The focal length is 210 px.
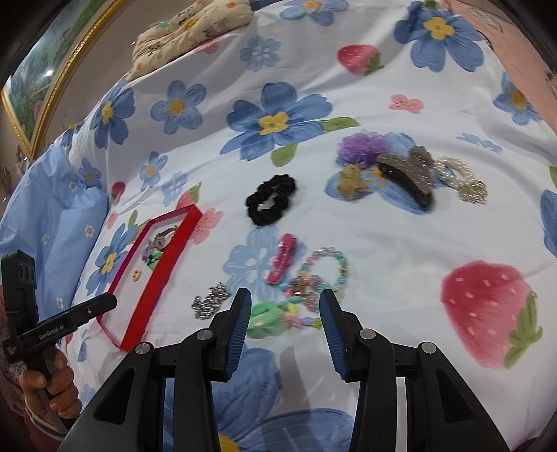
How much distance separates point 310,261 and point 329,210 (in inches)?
2.77

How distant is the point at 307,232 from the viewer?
250 mm

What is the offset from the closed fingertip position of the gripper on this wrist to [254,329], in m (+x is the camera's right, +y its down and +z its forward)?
(-0.028, 0.050, 0.062)

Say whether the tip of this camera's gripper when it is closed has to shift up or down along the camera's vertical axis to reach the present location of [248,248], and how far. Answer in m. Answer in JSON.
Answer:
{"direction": "up", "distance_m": 0.024}

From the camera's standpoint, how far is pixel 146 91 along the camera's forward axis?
0.428 metres

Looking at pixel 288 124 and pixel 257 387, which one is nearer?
pixel 257 387

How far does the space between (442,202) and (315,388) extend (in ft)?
0.747

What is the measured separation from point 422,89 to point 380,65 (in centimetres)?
12.3

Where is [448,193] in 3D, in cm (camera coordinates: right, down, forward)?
(19.8, -5.5, 19.6)

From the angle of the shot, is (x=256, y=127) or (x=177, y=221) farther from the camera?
(x=256, y=127)

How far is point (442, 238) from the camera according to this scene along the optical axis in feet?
0.558

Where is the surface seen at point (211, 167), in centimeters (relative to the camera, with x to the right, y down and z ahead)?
(-16.4, -16.5, 45.8)

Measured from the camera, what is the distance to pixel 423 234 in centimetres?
18.1

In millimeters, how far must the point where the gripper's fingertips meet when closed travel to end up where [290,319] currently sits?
68

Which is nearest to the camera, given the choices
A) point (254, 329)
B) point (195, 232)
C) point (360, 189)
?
point (254, 329)

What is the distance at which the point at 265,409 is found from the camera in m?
0.131

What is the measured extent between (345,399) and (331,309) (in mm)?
86

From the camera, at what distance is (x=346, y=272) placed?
0.649 feet

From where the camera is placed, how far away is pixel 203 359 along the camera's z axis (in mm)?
65

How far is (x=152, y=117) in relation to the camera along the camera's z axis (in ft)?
1.581

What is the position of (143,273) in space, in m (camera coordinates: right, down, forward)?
(-0.288, 0.072, 0.371)

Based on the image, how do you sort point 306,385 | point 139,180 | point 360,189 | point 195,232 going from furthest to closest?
point 139,180 → point 195,232 → point 360,189 → point 306,385

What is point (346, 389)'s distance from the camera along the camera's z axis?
12.2 cm

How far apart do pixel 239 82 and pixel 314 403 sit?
0.646 meters

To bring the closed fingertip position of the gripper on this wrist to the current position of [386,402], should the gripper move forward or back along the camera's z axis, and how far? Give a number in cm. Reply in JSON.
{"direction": "back", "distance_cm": 8.6}

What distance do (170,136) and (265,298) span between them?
1.910 feet

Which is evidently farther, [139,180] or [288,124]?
[139,180]
